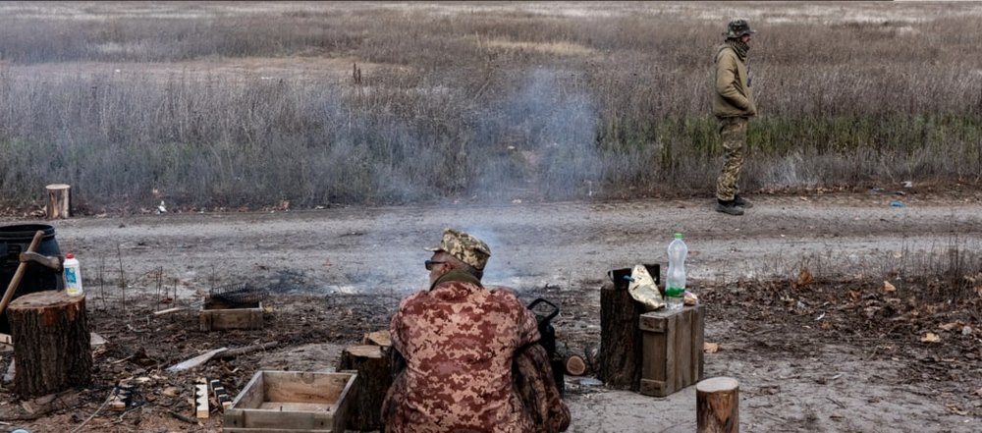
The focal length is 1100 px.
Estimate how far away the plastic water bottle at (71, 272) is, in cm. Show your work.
Endpoints: (70, 253), (74, 296)
Physical span ≈ 27.8 cm
Span in pixels = sqrt((74 - 70)^2 + (296 - 253)^2) = 43 px
Distance from the camera = focal length * physical span / span in pixels = 1100 * 27.8 / 43 = 711.2 cm
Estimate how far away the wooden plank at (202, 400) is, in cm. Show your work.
Endpoints: (201, 380), (202, 419)
Physical span ≈ 23.6 cm
Span in pixels = sqrt((202 - 201)^2 + (419 - 380)^2) = 39 px
Distance from the camera = focal length * physical span / span in pixels = 1100 * 23.6 / 39 = 665.6 cm
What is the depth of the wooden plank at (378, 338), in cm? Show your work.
Endpoints: (362, 338), (391, 338)
Physical span ≈ 18.3 cm
Span in pixels = 391 - 362 = 29 px
Distance from the camera = focal length * physical span / span in pixels = 1100 * 18.3 / 29 = 694.1 cm
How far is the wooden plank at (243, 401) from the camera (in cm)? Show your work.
Endpoints: (259, 370), (233, 432)
Physical span ≈ 36.2 cm
Span in pixels = sqrt((259 - 233)^2 + (432 - 370)^2) = 67 px
Distance from the camera = focal length * physical span / span in pixels = 1100 * 36.2 / 67 = 594.3 cm
